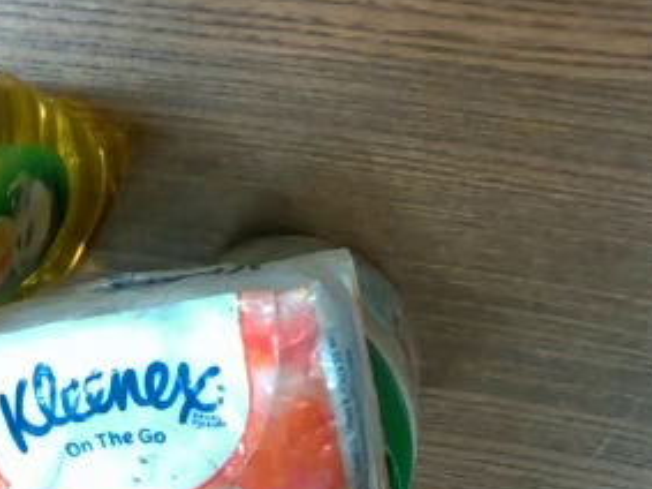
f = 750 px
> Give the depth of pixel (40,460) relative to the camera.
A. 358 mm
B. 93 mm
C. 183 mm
B
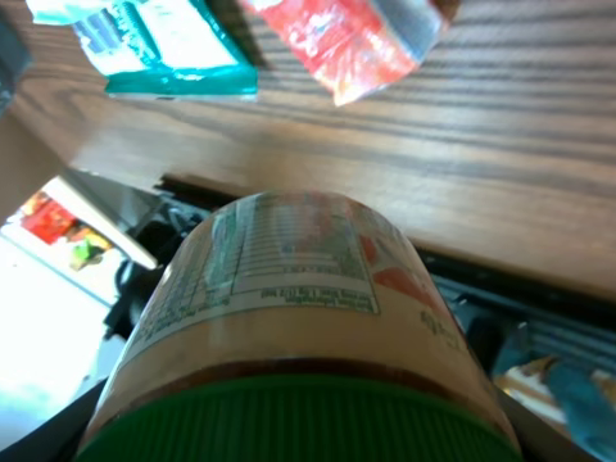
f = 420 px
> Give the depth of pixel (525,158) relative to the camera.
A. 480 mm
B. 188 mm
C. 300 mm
B
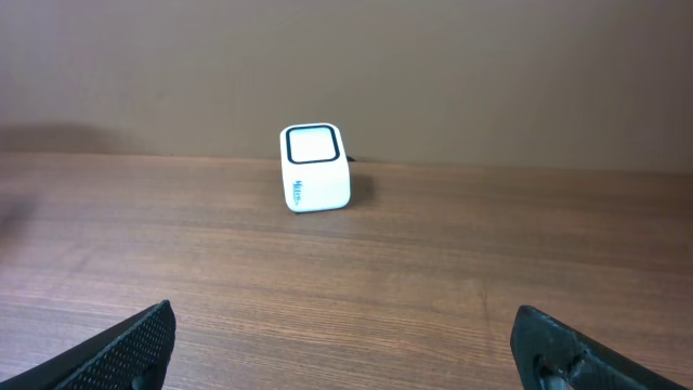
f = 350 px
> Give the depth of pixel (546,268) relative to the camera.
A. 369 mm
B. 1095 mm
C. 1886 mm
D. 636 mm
A
